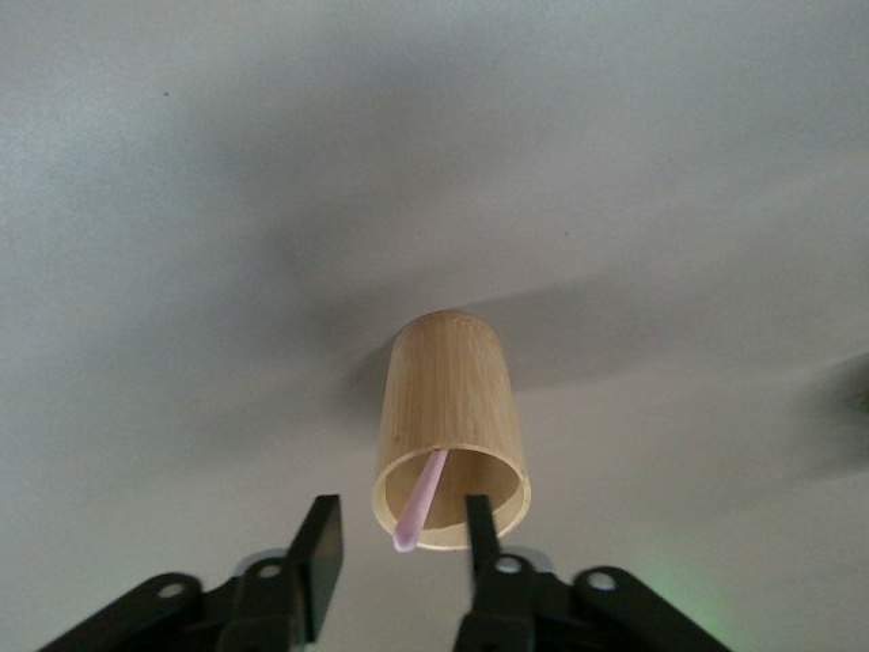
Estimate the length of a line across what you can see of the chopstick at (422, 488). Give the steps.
Real size ~ 5.5 cm
Opposite edges: (401, 551), (436, 448)
Size in the image = sqrt((436 - 401)**2 + (551 - 448)**2) = 109 px
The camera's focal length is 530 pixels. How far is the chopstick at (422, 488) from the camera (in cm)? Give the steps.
Depth = focal length * real size / size in the image = 530 * 5.5 / 109 = 26.7 cm
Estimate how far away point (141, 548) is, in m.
0.50
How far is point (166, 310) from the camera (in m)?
0.36
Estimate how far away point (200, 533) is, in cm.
48.4
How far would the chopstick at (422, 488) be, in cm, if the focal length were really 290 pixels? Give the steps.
Depth = focal length * real size / size in the image = 290 * 5.5 / 109 = 14.6 cm
